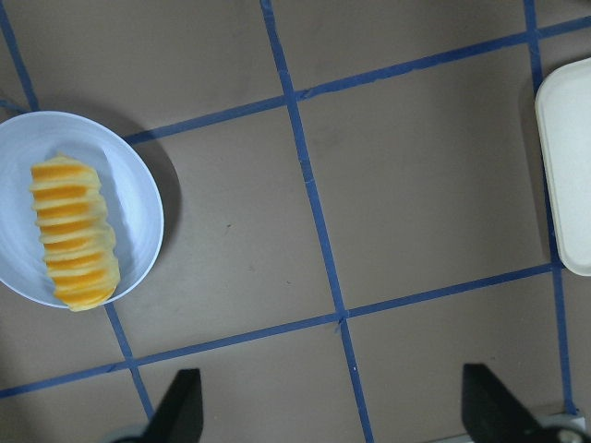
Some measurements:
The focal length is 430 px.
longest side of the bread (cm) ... 15.4
